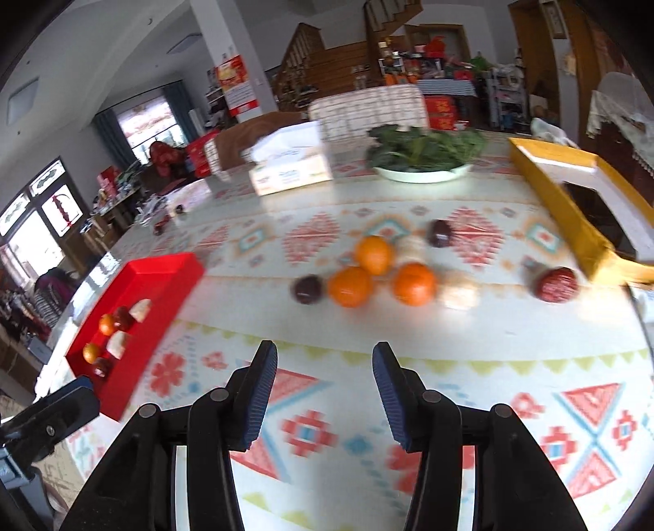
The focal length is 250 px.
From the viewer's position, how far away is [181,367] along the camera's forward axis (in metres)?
0.211

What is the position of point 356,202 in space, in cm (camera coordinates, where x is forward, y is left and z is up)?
(32.7, -4.5, 10.8)

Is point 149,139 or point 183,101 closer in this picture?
point 149,139

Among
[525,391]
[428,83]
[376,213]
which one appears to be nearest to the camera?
[525,391]

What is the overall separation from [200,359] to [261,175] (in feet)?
1.068

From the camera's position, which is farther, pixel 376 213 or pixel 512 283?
pixel 376 213

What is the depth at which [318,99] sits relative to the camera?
28.51 inches

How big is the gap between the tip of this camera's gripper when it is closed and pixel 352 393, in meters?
0.049

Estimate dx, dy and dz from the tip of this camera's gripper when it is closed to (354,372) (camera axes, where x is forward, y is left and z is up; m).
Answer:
(0.036, -0.020, -0.026)

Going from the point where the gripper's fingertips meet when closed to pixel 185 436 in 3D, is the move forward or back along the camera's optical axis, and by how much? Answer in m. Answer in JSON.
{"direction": "back", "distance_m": 0.069}

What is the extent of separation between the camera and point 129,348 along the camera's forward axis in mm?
204

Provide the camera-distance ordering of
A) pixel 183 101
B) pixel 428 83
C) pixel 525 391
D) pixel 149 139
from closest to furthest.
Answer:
pixel 525 391
pixel 428 83
pixel 149 139
pixel 183 101

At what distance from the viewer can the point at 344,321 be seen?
198 millimetres

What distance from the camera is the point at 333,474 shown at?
4.68 inches

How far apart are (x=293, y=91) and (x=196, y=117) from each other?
3882 millimetres

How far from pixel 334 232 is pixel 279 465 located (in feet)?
0.798

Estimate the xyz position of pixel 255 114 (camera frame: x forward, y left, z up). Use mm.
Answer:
(2134, 706, 1762)

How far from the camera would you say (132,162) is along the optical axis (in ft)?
12.662

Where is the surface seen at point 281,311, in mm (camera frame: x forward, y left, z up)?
(227, 38, -26)

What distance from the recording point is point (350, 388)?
0.518 ft

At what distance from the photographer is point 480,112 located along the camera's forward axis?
252.0 cm

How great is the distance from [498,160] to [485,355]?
378 mm

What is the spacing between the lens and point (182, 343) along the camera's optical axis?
23.4 cm

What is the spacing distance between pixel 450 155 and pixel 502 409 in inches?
12.85

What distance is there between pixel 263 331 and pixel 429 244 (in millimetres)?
178

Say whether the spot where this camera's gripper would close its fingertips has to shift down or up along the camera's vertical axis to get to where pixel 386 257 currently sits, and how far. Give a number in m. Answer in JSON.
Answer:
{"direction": "up", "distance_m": 0.056}
